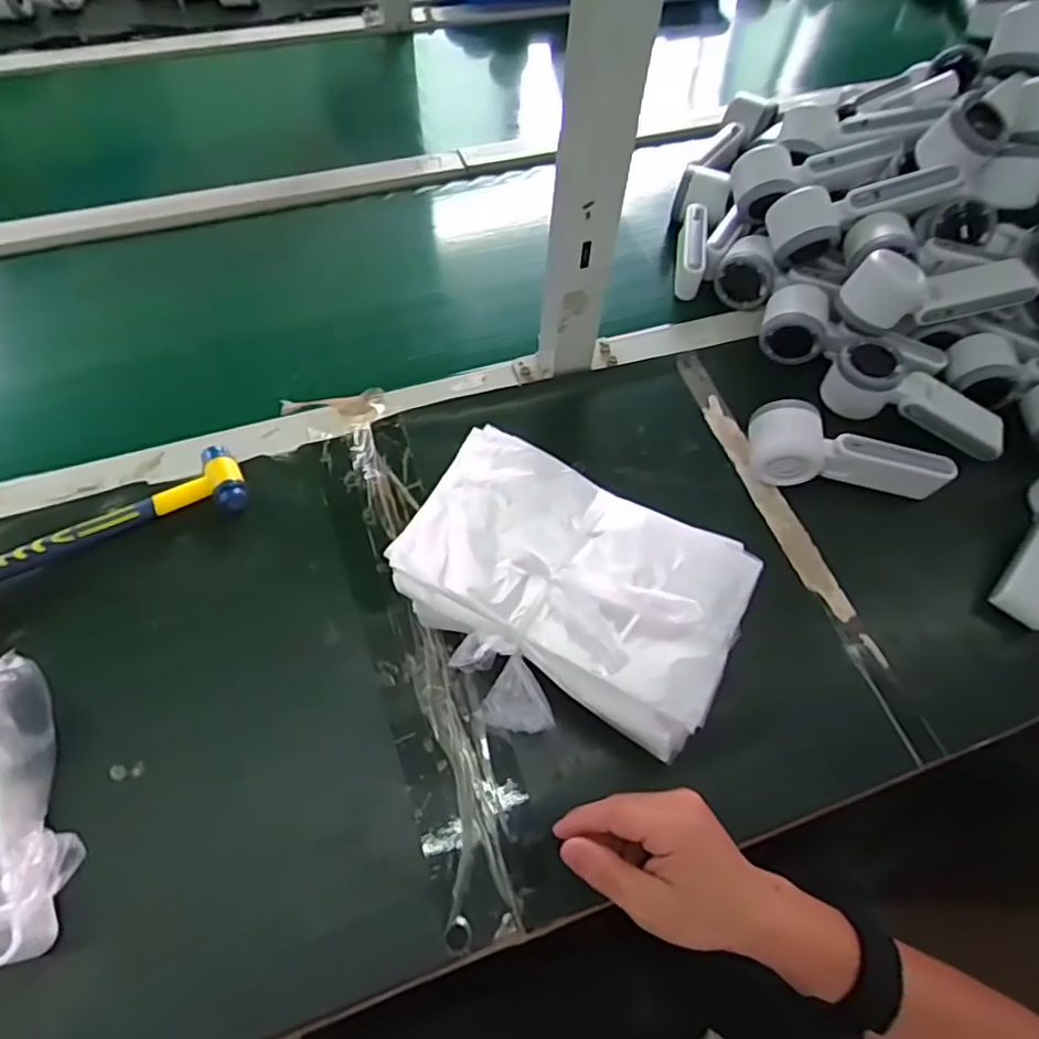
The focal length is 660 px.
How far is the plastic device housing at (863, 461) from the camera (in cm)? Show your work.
Edge pixels: (749, 445), (956, 465)
True size ≈ 17.5 cm
Size in pixels = √((956 - 749)² + (465 - 445)²) = 208 px
Depth = focal length · true size / size in pixels = 660 · 17.5 / 208 = 55.5 cm
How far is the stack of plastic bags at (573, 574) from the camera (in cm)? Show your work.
Edge pixels: (428, 496), (725, 668)
True size ≈ 24.8 cm
Size in pixels = √((725 - 428)² + (668 - 496)²) = 343 px
Depth = focal length · true size / size in pixels = 660 · 24.8 / 343 = 47.7 cm
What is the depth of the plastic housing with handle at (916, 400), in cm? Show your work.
Edge pixels: (825, 374), (1003, 432)
True size ≈ 16.7 cm
Size in pixels = √((1003 - 825)² + (432 - 374)²) = 187 px
Depth = focal length · true size / size in pixels = 660 · 16.7 / 187 = 58.9 cm
